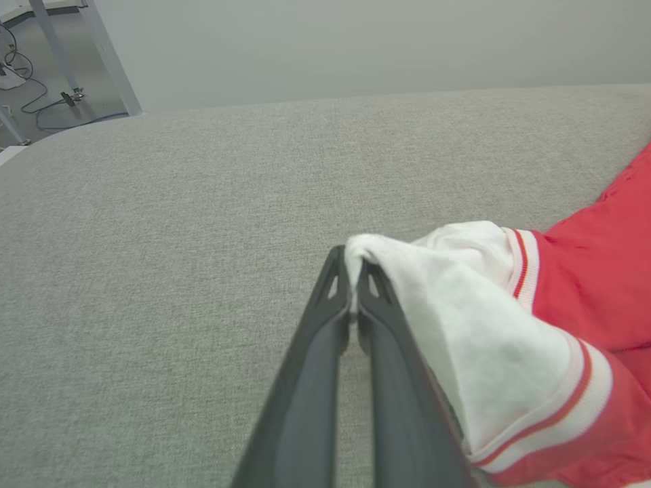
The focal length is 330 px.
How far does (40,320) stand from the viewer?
0.626 ft

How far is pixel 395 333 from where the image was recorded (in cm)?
7.2

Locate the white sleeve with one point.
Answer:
(449,297)

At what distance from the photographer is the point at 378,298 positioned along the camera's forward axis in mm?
81

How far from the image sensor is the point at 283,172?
262 millimetres

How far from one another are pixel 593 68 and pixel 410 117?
1.654 ft

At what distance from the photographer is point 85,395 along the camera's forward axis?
0.530 ft

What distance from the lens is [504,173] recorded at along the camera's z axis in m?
0.245

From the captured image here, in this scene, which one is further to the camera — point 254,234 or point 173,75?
point 173,75

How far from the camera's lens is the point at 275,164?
270 millimetres

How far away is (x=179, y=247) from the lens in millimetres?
217

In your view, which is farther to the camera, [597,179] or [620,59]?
[620,59]

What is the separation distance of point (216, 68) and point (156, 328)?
1.714 ft

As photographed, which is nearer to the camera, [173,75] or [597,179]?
[597,179]

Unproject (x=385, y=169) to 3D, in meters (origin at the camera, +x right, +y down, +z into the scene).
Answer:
(0.047, -0.059, 0.257)

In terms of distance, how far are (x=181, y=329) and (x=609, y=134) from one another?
377 mm

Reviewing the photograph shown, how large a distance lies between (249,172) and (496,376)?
0.724 ft

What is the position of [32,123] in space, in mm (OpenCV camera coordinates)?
(-1054, -433, 1171)
